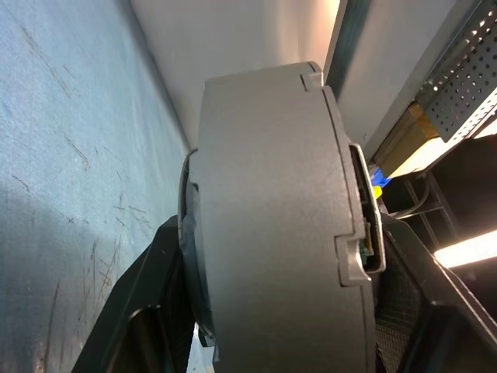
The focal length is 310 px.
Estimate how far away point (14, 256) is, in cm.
11.6
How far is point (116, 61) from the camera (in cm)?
33.4
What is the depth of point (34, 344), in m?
0.114
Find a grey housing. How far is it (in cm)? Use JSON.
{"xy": [272, 217], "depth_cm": 6.3}
